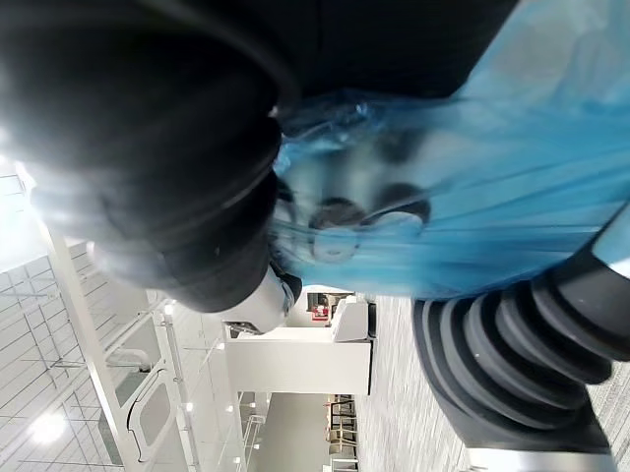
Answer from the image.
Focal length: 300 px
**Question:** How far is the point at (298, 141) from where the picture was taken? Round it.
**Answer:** ~9 centimeters

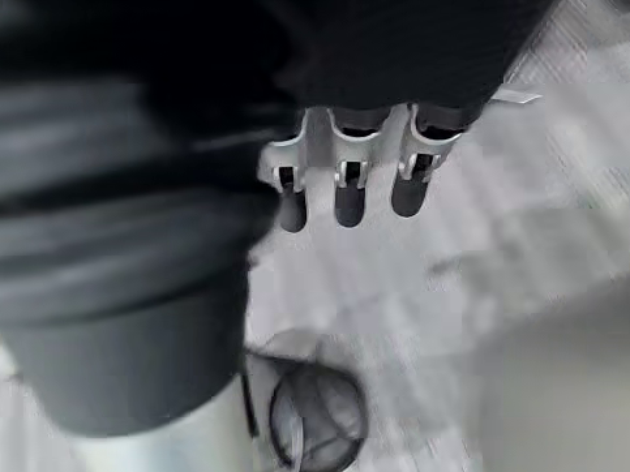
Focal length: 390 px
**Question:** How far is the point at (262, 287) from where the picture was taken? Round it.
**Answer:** ~73 centimeters

